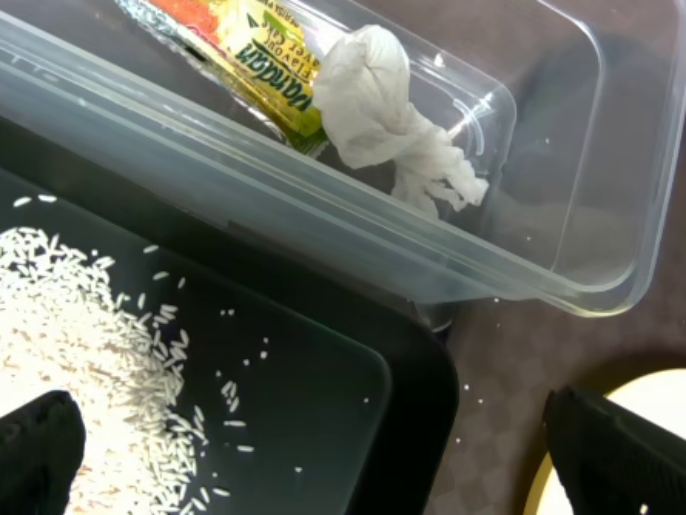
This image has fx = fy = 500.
Operator: In the gripper's own frame, what is the left/right and up/down move toward the white tissue?
(A) left: 0.026m, then up: 0.025m
(B) right: 0.026m, then up: 0.025m
(C) right: 0.026m, then down: 0.025m
(D) left: 0.026m, then down: 0.025m
Robot: B
Operator: Which side of the fingers is the black tray at (353, 353) on, and how far over, in metres?
Robot: Right: 0.020m
Operator: fingertips to the white tissue, forward component along the approach axis only?
(A) 0.246m
(B) 0.121m
Robot: B
Operator: How far forward of the tool tip is the black tray at (353, 353), along the tool axis?
(A) 0.359m
(B) 0.104m
(C) 0.193m
Robot: B
